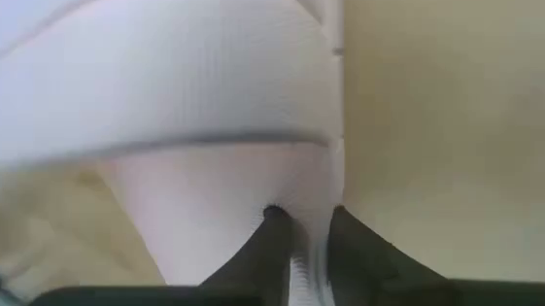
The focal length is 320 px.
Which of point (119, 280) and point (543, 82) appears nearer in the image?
point (543, 82)

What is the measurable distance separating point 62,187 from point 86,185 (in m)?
0.022

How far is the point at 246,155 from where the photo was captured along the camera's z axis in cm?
12.3

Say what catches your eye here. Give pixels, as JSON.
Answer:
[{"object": "wide strap", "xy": [166, 83]}]

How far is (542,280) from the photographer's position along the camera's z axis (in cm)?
11.0

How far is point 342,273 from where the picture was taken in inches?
3.11

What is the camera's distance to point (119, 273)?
7.73 inches

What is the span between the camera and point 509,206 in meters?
0.107

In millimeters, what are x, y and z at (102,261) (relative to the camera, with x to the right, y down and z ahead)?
(-107, 69, 199)

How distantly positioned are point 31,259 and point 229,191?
196 millimetres

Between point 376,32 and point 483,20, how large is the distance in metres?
0.030

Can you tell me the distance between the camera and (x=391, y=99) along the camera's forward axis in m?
0.107

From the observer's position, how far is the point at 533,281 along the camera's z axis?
11.1cm

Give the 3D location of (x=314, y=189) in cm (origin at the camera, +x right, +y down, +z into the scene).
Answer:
(1.5, 1.4, 11.5)

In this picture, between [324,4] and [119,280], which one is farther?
[119,280]

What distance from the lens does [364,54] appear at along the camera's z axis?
105 millimetres

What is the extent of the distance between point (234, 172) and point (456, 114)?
0.082 meters

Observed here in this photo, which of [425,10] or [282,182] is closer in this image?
[425,10]
